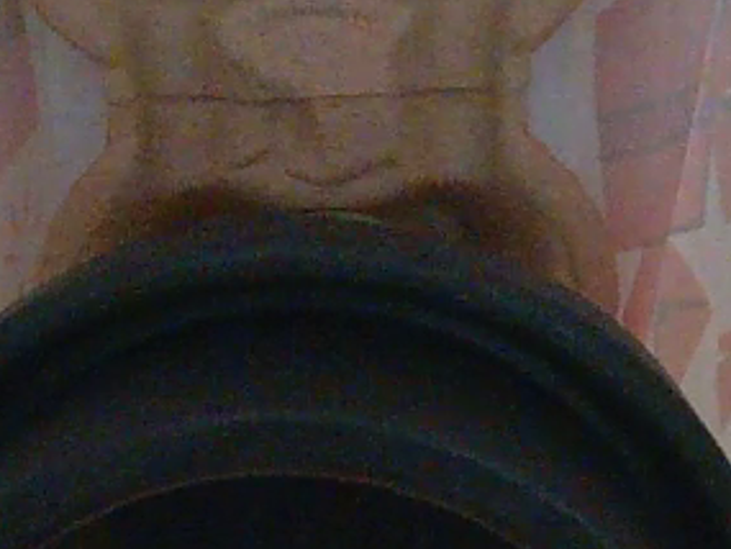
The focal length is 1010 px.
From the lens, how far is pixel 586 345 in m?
0.09

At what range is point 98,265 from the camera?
0.08m

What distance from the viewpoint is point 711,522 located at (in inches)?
3.46

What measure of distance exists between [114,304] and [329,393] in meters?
0.02

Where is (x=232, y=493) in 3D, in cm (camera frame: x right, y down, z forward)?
(-1.0, 1.7, 7.4)

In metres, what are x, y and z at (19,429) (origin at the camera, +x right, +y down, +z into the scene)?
(-0.029, 0.013, 0.081)

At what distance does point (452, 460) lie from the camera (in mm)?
70

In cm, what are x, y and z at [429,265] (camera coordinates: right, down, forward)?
(0.5, -0.1, 8.2)

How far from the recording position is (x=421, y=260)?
8.3cm

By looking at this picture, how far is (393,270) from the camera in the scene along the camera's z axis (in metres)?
0.08

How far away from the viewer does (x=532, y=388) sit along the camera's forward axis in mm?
85

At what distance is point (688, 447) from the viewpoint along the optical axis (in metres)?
0.09

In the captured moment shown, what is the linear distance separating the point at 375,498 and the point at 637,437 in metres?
0.03

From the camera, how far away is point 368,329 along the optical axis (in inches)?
3.28
